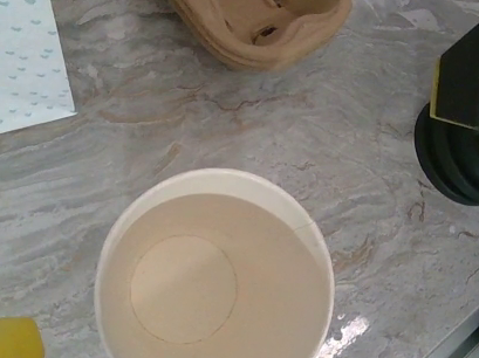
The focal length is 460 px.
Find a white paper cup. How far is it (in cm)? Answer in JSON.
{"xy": [214, 293], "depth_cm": 26.7}
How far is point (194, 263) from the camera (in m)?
0.269
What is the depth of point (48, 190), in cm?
25.9
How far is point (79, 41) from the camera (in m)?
0.286
